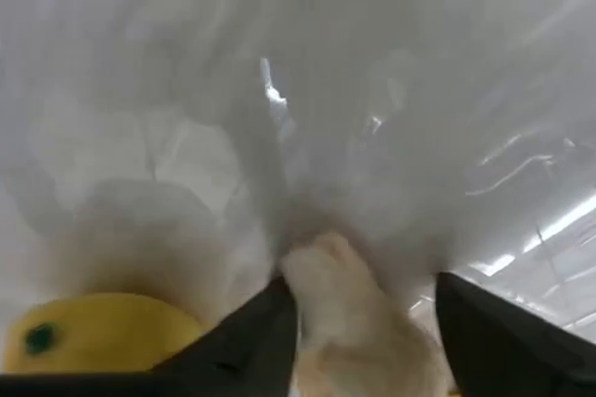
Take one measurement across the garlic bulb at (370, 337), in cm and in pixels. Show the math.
Physical span: about 3.1 cm
Edges: (299, 345), (426, 331)
Span in the image = sqrt((426 - 299)^2 + (345 - 331)^2) = 128 px
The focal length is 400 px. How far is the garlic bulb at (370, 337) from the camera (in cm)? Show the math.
Depth = focal length * physical span / span in the image = 400 * 3.1 / 128 = 9.7 cm
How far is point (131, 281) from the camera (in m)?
0.097
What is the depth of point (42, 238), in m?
0.085
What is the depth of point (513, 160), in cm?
7.7
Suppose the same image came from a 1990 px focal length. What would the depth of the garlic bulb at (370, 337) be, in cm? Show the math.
Depth = focal length * physical span / span in the image = 1990 * 3.1 / 128 = 48.2 cm
